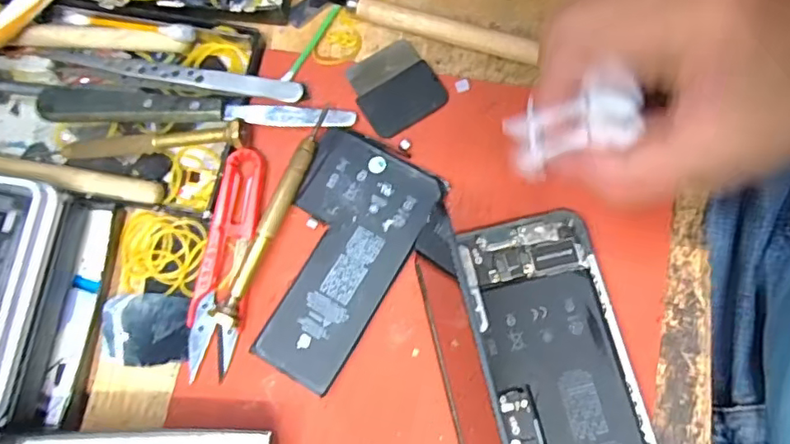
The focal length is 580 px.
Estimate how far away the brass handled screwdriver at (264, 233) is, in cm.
26.1
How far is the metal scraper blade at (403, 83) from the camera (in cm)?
27.9
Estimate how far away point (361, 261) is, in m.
0.257
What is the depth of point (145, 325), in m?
0.260
